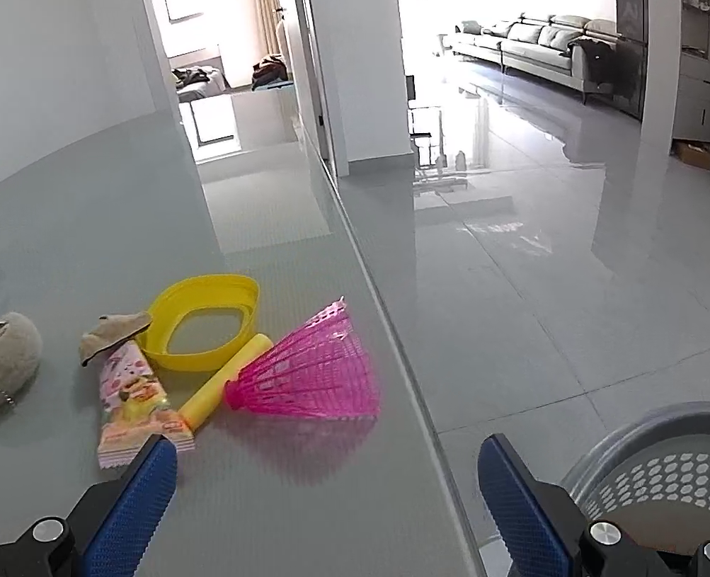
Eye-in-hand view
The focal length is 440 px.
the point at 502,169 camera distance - 2.32 meters
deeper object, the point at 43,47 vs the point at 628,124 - the point at 628,124
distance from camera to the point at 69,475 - 0.17 meters
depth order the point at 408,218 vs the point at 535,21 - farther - the point at 535,21
